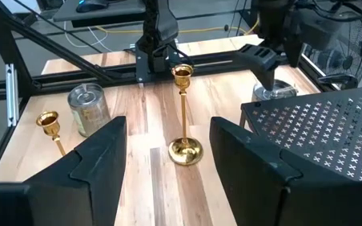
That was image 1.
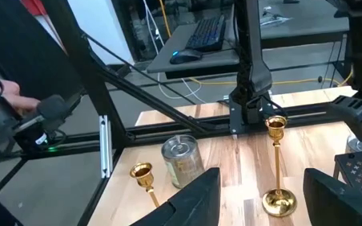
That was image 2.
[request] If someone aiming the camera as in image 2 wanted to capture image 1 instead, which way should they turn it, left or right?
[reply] right
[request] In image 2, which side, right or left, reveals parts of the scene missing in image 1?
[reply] left
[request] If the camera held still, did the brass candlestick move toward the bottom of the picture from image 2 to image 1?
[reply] no
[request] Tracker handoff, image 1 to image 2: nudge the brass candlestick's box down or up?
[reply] down
